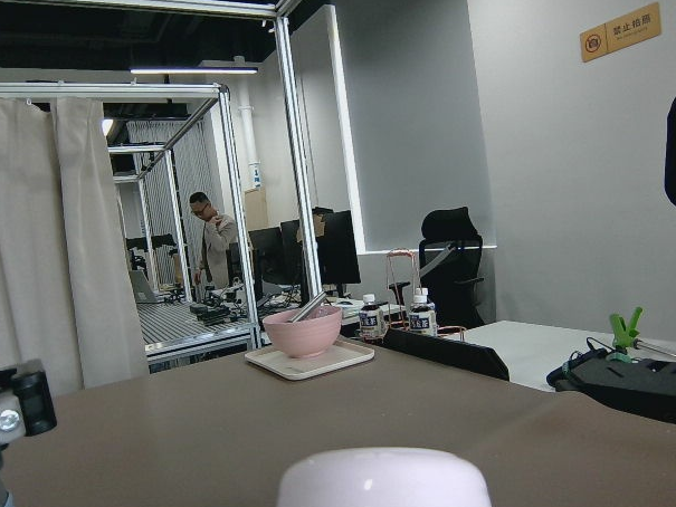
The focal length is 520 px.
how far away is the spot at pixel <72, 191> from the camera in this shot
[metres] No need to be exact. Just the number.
1.7

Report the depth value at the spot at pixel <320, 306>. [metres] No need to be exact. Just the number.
1.4

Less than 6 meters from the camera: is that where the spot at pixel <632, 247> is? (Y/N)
Y

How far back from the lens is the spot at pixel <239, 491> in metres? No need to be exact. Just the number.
0.6

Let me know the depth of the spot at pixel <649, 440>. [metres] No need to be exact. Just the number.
0.6

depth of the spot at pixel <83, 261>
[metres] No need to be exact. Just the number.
1.7

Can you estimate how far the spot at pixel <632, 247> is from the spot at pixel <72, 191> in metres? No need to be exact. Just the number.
2.5

